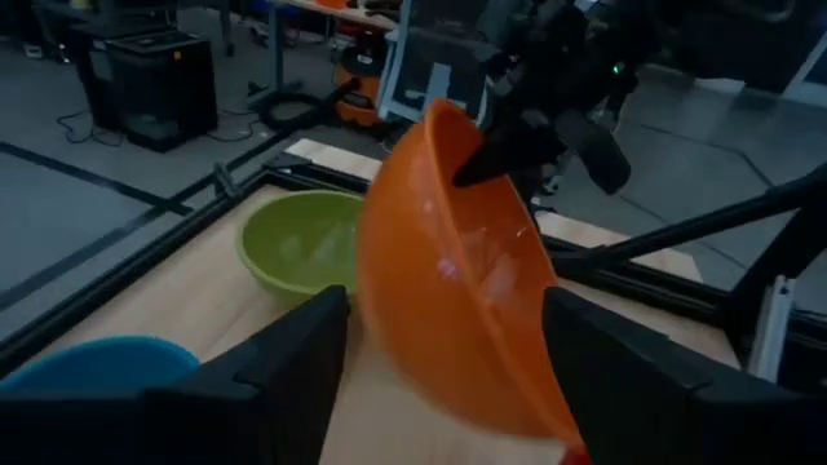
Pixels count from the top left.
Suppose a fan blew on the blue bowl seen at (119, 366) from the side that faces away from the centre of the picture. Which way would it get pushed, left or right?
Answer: Right
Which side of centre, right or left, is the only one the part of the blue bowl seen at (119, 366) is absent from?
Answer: Right
